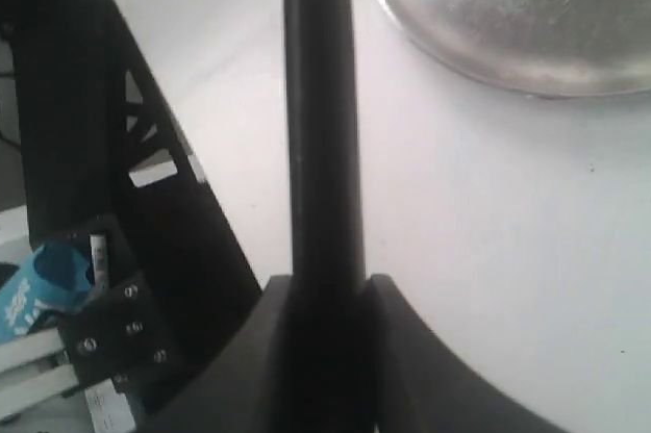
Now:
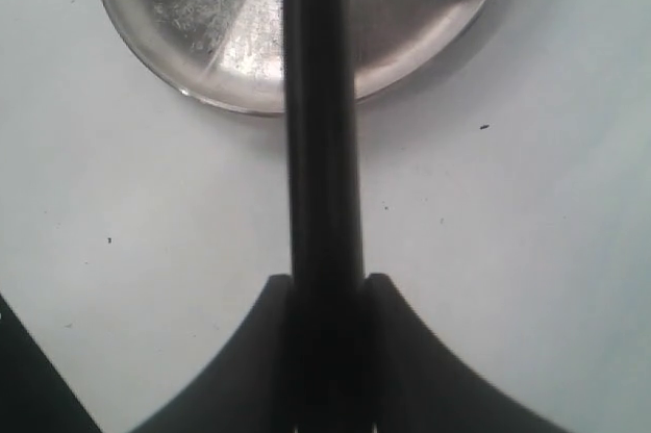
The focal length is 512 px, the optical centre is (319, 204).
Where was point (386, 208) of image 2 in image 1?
[598, 182]
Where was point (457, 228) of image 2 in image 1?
out of view
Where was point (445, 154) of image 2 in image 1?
out of view
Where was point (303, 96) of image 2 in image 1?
moved
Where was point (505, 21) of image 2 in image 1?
out of view
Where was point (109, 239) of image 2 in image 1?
hidden
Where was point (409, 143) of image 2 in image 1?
[647, 116]
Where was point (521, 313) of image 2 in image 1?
out of view
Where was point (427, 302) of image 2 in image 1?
[617, 290]
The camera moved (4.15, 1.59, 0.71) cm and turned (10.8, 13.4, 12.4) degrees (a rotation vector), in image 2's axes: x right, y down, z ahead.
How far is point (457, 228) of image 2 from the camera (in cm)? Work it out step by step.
In image 1: out of view, so can't triangulate
Depth ≈ 28.1 cm
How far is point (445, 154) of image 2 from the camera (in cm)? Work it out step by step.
In image 1: out of view, so can't triangulate
Depth ≈ 28.9 cm
